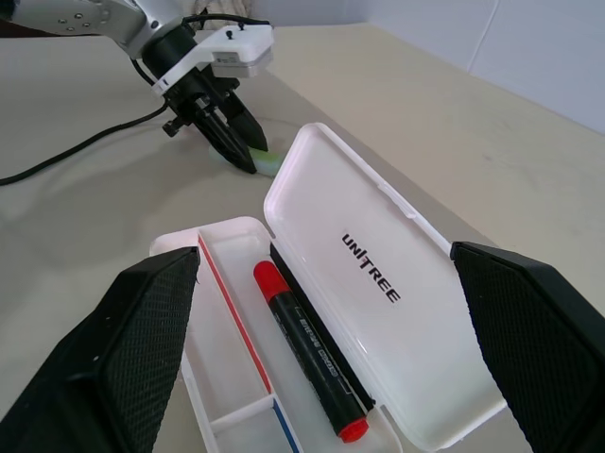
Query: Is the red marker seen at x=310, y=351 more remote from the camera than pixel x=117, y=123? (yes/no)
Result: No
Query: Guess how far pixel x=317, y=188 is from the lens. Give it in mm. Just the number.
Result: 252
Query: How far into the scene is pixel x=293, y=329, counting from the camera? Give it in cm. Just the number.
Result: 23.1
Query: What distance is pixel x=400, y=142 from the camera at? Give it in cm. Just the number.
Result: 44.4
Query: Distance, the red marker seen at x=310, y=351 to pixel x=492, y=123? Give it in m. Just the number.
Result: 0.459
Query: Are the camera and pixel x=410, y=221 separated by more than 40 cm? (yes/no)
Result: No
